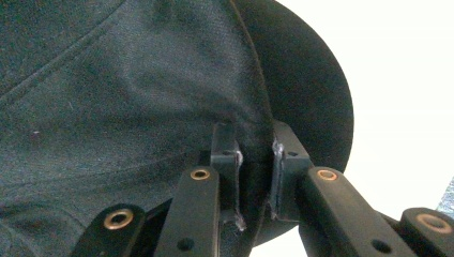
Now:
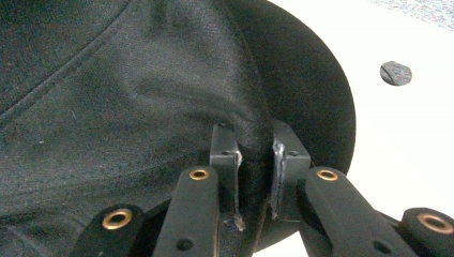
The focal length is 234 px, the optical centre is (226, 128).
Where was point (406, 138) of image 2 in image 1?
out of view
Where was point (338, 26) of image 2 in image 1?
out of view
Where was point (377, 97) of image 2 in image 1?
out of view
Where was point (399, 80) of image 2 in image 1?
out of view
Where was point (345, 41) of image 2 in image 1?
out of view
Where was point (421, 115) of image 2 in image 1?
out of view
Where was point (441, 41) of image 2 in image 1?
out of view
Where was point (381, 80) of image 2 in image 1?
out of view
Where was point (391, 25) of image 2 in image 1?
out of view
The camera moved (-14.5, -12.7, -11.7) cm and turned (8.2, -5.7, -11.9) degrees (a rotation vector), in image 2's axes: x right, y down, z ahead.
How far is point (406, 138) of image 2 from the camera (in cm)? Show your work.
Same point in image 1: out of view, so can't triangulate
Depth ≈ 35.3 cm
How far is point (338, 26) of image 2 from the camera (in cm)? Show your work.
Same point in image 1: out of view, so can't triangulate
Depth ≈ 40.0 cm
